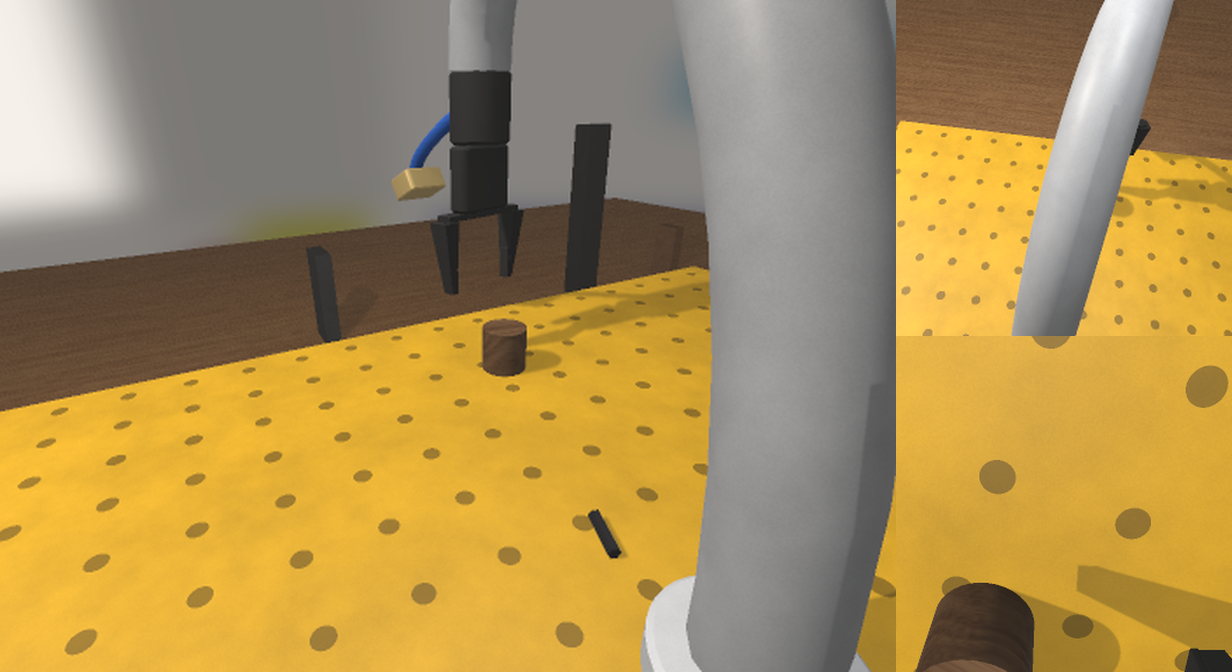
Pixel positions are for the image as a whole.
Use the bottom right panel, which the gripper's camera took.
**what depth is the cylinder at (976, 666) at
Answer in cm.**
Around 14.9 cm.

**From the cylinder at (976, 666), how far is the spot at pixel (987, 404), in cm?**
Straight line: 8.8 cm.

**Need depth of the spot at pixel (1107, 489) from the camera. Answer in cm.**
It's 17.0 cm away.

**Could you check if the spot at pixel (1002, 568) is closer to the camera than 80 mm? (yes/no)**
No.

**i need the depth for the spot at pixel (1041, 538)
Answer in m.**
Approximately 0.178 m.

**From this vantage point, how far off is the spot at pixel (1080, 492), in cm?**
Depth: 17.1 cm.

